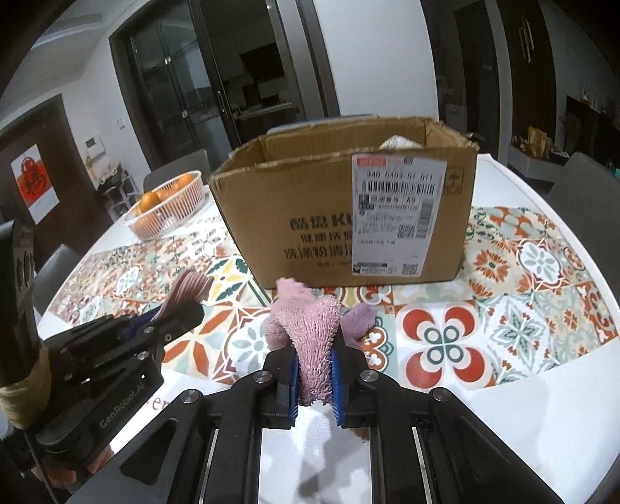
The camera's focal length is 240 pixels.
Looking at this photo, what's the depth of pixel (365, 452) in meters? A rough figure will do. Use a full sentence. Looking through the camera, pixel (365, 452) is about 0.14 m away.
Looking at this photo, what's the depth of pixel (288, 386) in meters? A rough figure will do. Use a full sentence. Looking through the camera, pixel (288, 386) is about 0.08 m away.
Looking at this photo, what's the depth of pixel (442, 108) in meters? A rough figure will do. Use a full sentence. Looking through the camera, pixel (442, 108) is about 2.39 m away.
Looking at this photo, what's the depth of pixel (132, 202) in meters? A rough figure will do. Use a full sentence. Looking through the camera, pixel (132, 202) is about 1.62 m away.
